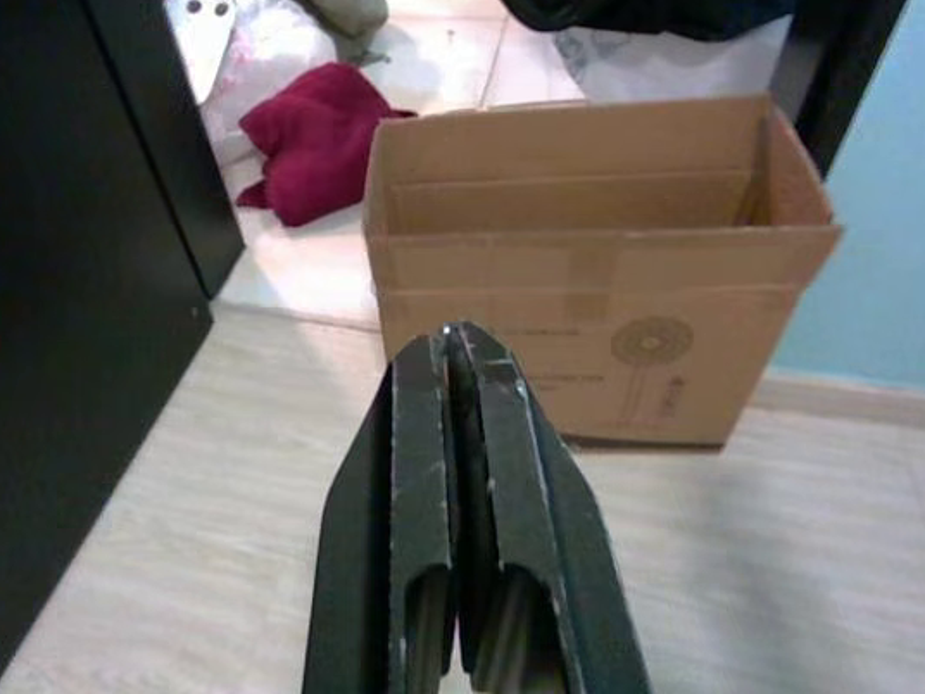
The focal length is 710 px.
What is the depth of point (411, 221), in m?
0.838
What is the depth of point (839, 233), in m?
0.587
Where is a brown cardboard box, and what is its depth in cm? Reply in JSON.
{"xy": [616, 287], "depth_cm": 65.6}
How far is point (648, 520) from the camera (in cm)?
84.7
